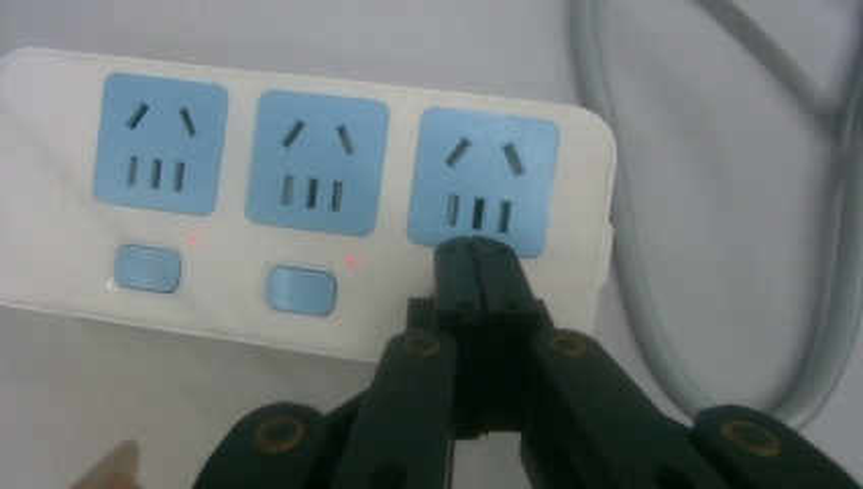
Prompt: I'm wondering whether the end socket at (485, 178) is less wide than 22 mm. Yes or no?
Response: No

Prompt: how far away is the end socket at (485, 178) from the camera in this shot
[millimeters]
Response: About 109 mm

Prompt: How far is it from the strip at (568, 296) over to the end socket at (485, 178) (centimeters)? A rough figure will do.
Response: About 4 cm

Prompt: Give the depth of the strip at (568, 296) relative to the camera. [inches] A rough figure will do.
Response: About 4 in

